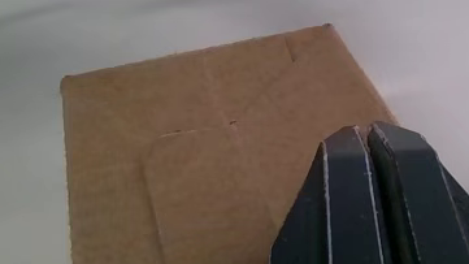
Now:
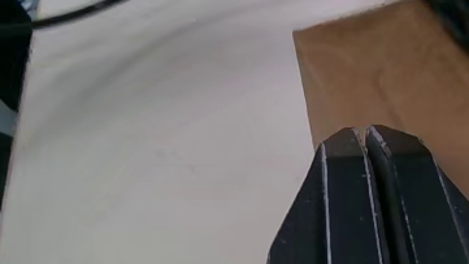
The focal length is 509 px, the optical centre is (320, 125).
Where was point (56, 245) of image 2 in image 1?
out of view
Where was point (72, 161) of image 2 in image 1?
out of view
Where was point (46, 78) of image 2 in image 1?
out of view
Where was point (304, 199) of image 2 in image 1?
on the gripper
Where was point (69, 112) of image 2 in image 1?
out of view
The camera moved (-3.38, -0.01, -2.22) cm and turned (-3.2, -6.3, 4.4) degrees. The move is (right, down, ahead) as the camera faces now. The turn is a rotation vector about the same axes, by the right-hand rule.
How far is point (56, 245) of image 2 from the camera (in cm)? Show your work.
Same point in image 1: out of view, so can't triangulate
Depth ~ 19.5 cm
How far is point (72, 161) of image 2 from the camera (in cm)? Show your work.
Same point in image 1: out of view, so can't triangulate
Depth ~ 22.0 cm
